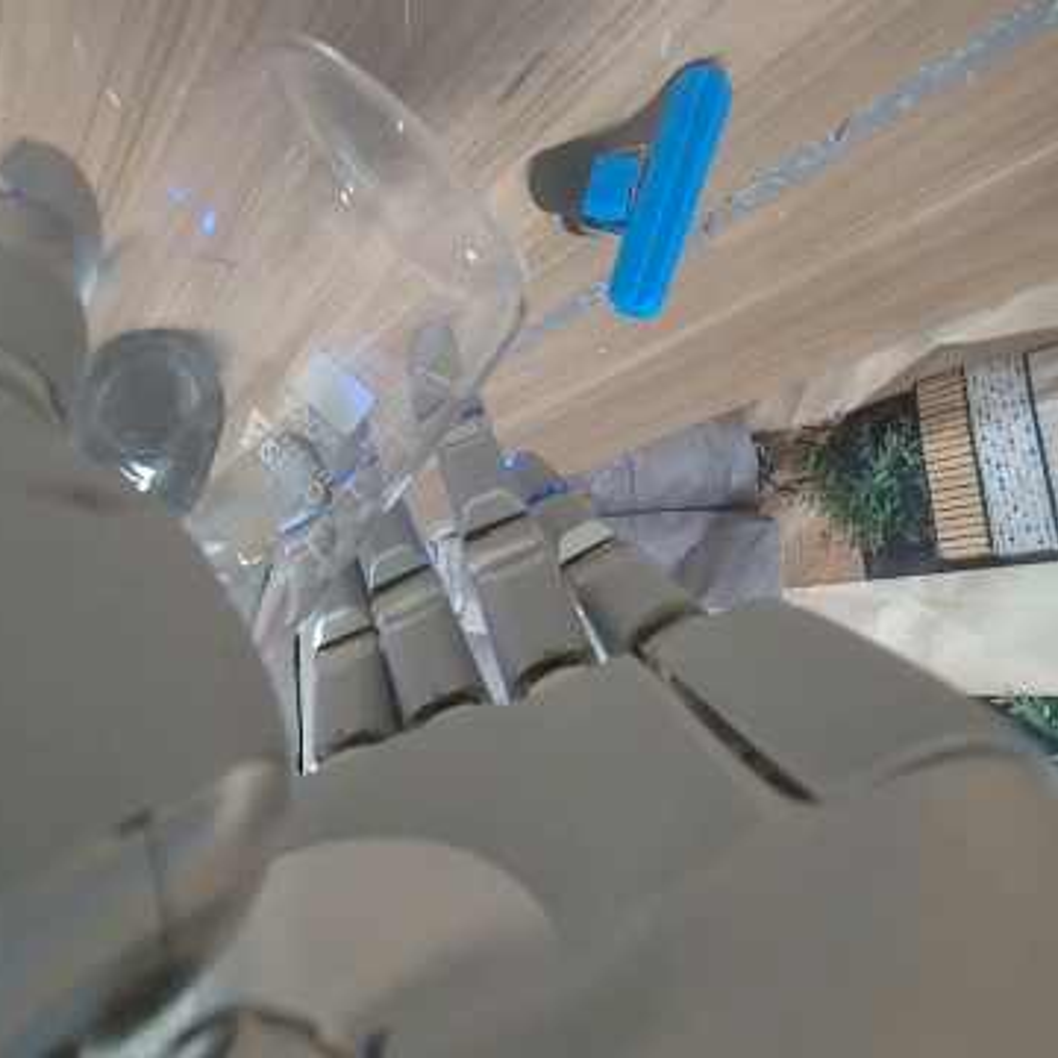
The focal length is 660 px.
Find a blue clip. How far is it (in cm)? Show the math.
Pixel: (642, 195)
Edge pixels: (595, 167), (696, 198)
Size in pixels = √((696 − 595)² + (198 − 167)²) = 106 px
Physical size ≈ 3.8 cm
Distance = focal length × physical size / size in pixels = 660 × 3.8 / 106 = 23.7 cm
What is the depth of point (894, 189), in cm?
30.8
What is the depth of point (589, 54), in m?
0.218
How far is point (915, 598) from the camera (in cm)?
44.5
